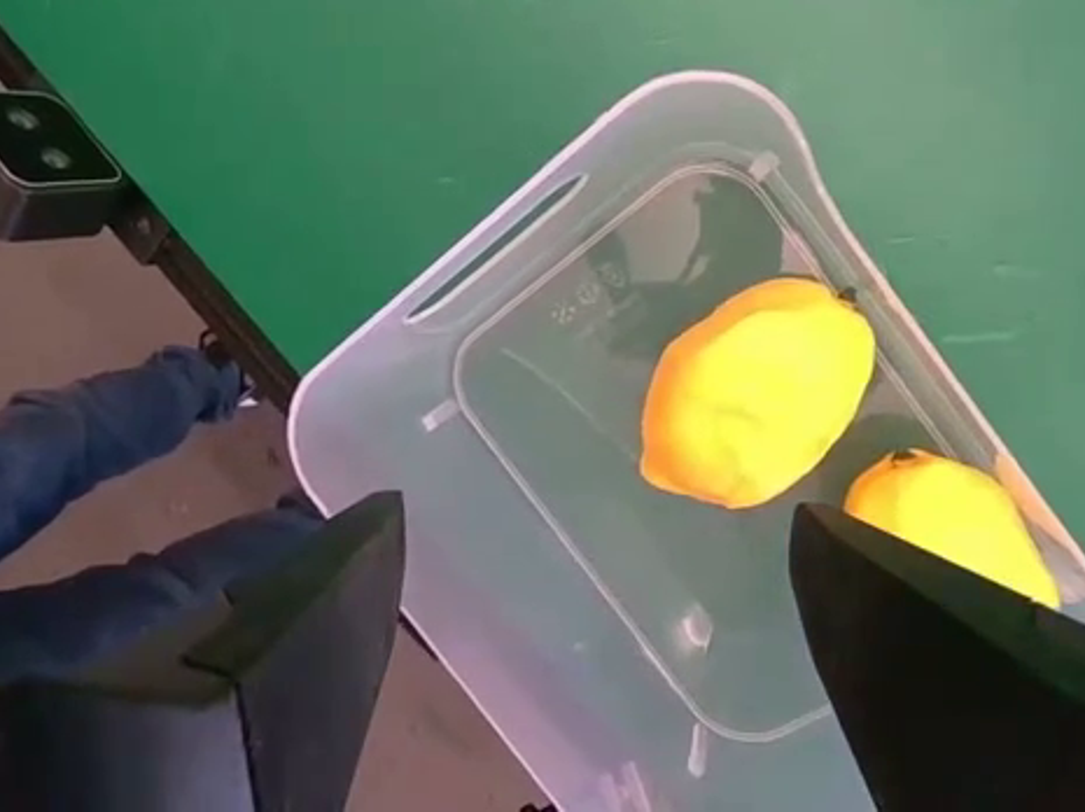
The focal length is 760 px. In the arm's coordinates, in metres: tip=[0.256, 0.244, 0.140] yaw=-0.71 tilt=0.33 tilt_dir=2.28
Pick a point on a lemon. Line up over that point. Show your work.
Lemon: at (768, 367)
Spot straight below the gripper: (690, 375)
Offset right in the picture ~ 0.019 m
Offset up in the picture ~ 0.003 m
Picture right, in the arm's axes = (cos(yaw), sin(yaw)) = (cos(-0.71), sin(-0.71)) = (0.758, -0.652)
Picture up, in the arm's axes = (-sin(yaw), cos(yaw)) = (0.652, 0.758)
Move = offset right * picture right + offset up * picture up = 0.019 * (0.758, -0.652) + 0.003 * (0.652, 0.758) = (0.016, -0.010) m
Goal = tip + move = (0.256, 0.244) + (0.016, -0.010) = (0.272, 0.234) m
Distance to move = sqrt(0.016**2 + (-0.010)**2) = 0.019 m
Lined up to begin with (within 0.02 m)? 0.019 < 0.02, so yes
